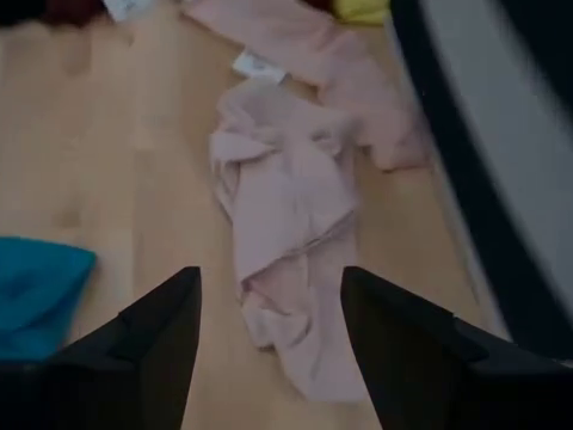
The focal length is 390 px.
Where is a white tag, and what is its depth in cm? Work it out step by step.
Position in the image: (251, 66)
Endpoints: (237, 58), (279, 81)
Size in the image = √((279 − 237)² + (81 − 58)²) = 48 px
Real size ≈ 4.8 cm
Depth = focal length × real size / size in the image = 390 × 4.8 / 48 = 39.0 cm
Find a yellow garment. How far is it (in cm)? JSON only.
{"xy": [373, 17], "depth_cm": 40.4}
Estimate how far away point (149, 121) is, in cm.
34.5
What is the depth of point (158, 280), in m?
0.285
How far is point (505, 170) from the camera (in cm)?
23.0
